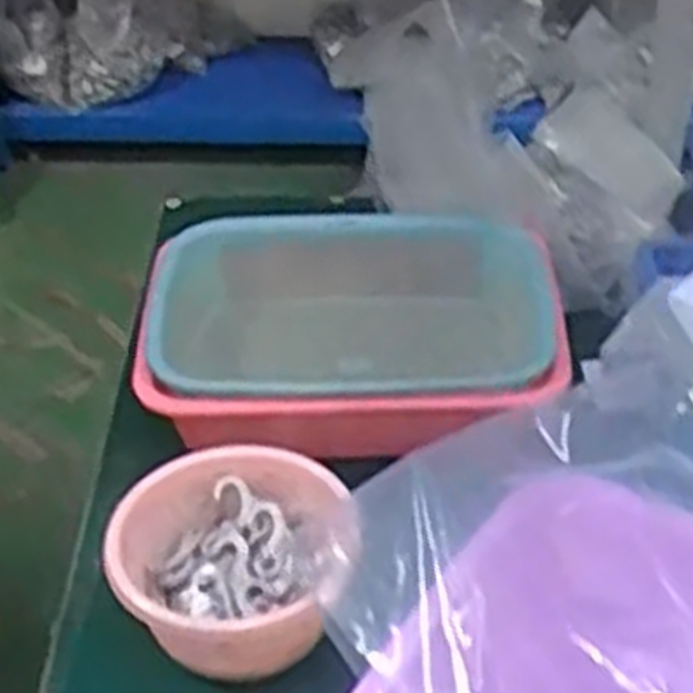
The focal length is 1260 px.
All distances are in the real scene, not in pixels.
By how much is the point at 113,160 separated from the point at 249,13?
0.43m

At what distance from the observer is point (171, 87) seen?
9.054 feet

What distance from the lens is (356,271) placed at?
3.498ft

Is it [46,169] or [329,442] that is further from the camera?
[46,169]

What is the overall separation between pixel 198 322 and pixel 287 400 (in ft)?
0.64

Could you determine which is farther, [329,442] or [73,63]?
[73,63]

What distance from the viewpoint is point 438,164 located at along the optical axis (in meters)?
1.05

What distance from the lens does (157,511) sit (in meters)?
0.81

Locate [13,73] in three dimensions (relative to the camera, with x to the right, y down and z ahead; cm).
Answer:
(-65.1, -53.0, 257.6)

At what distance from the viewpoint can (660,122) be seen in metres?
1.10

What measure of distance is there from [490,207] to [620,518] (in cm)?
47.8

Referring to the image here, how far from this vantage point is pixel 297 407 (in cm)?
87.3

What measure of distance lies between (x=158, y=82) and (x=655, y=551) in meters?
2.27

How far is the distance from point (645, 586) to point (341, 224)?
505mm

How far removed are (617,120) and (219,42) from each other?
1.72 metres

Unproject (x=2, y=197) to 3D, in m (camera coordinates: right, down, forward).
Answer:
(-0.683, -0.293, 2.597)

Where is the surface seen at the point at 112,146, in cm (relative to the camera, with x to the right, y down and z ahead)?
(-47.9, -40.7, 267.7)

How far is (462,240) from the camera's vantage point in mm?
1057

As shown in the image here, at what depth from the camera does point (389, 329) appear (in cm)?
104.6

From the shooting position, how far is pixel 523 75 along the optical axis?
2650mm
